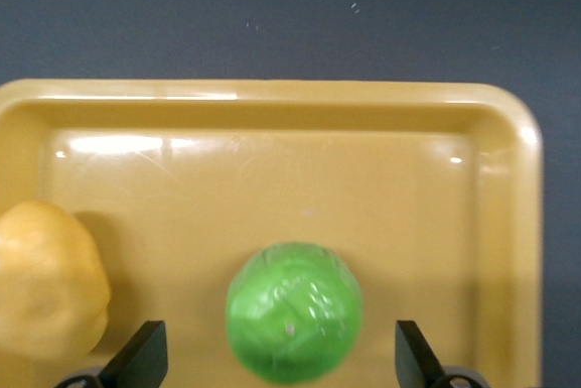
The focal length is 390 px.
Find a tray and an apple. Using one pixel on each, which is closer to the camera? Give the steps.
Tray: pixel (276, 155), depth ≈ 25.3 cm
Apple: pixel (294, 311), depth ≈ 18.6 cm
Comparison: 18.6 < 25.3
Closer: apple
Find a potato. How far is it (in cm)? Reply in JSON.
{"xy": [40, 281], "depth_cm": 19.0}
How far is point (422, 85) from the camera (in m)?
0.23
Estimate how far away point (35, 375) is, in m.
0.25
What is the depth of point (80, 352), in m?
0.21
